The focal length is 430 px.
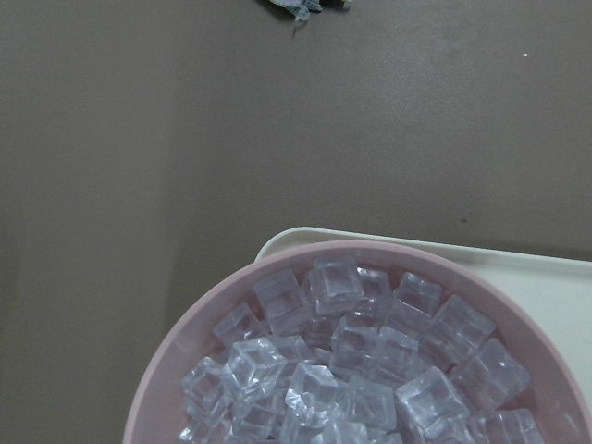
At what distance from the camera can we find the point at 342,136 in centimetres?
29.5

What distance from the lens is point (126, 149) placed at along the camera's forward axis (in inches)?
12.01

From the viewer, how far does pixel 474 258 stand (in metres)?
0.278

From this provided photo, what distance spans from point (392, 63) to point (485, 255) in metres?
0.145

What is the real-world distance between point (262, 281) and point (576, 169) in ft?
0.735

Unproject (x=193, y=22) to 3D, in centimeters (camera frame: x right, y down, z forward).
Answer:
(-7.5, -14.4, 31.1)

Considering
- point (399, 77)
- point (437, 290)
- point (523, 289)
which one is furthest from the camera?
point (399, 77)

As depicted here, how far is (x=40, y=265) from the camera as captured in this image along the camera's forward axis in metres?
0.301

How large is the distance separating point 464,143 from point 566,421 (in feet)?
0.572

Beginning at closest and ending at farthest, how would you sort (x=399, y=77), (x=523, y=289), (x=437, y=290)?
(x=437, y=290)
(x=523, y=289)
(x=399, y=77)

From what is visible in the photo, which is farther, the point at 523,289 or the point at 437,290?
the point at 523,289

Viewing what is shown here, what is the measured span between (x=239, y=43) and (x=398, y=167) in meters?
0.145

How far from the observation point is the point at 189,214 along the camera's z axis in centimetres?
29.7

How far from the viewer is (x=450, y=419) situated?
0.680ft

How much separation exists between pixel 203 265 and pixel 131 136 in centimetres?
10.6

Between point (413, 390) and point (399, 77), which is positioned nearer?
point (413, 390)

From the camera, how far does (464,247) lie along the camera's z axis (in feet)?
0.914

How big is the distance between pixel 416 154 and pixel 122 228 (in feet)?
0.687

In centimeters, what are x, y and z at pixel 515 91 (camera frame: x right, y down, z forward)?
(14.8, -8.8, 29.0)

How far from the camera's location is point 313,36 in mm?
304

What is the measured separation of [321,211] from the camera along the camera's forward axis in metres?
0.291

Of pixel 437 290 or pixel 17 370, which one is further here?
pixel 17 370

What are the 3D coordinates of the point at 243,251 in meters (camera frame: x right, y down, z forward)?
(-0.036, 0.021, 0.292)
